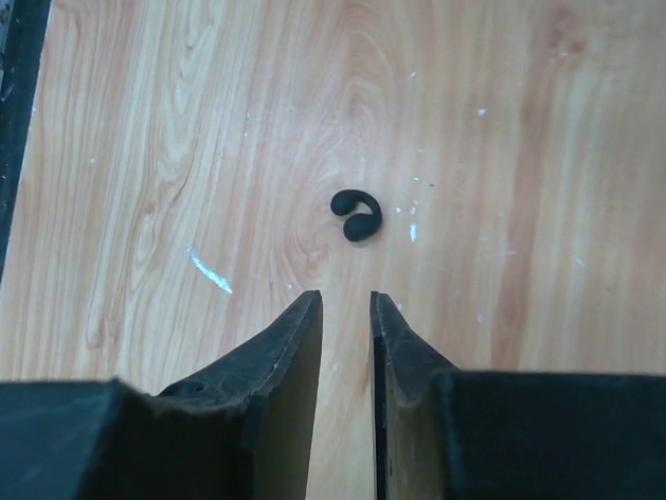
[request] remaining fingertip advance to the tiny black earbud in m? Answer in JSON.
[reply] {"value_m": 0.072}
[request] how far left-right is the tiny black earbud relative to the hand
(in m) Answer in JSON. Positive means right.
[reply] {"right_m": 0.007}
